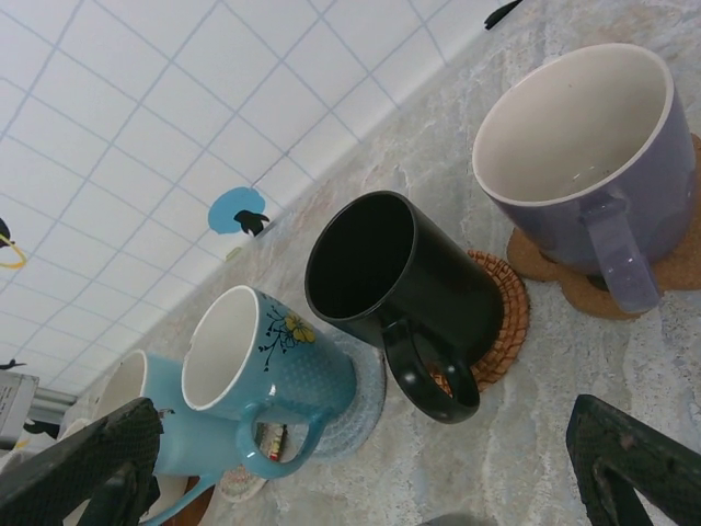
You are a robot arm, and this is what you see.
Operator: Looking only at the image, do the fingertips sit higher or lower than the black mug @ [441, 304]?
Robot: The fingertips are lower in the image.
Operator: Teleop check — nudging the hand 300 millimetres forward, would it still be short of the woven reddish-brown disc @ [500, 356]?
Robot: nope
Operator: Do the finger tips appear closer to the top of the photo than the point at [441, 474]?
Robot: Yep.
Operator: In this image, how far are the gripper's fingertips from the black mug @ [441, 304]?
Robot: 137 millimetres away.
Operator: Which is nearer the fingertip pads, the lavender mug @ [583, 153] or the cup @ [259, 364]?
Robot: It would be the cup.
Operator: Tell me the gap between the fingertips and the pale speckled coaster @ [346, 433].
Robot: The pale speckled coaster @ [346, 433] is 229 millimetres away.
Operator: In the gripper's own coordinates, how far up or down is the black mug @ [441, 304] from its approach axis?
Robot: The up/down offset of the black mug @ [441, 304] from the tool axis, in the end effector's frame, is 44 millimetres down.
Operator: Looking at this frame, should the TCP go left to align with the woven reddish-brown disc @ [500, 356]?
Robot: nope
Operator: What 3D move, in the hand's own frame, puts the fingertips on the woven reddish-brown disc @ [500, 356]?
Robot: The TCP reaches the woven reddish-brown disc @ [500, 356] after a tool-frame translation of 83 millimetres to the right, 89 millimetres down and 136 millimetres forward.
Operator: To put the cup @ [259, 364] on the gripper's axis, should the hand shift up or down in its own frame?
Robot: In the gripper's frame, pointing straight at the cup @ [259, 364] requires the gripper to move down.
